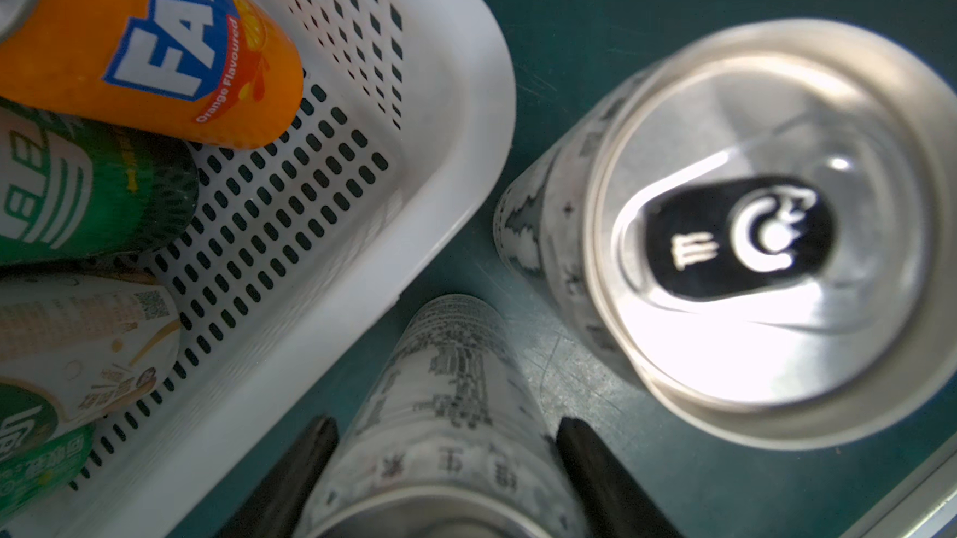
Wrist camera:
How does the arm need to move the fingertips, in the gripper frame, to reach the white perforated plastic basket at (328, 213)?
left 2.5 in, up 0.2 in, forward 4.7 in
Need the left-right offset of the orange Fanta can at (87, 17) wrt the fingertips.
left 3.5 in
Quick one: fingertip distance to the tall silver can at (441, 489)?
1.8 in
By how much should the gripper move forward to bring its tips level with the orange Fanta can at (87, 17)?
1.6 in
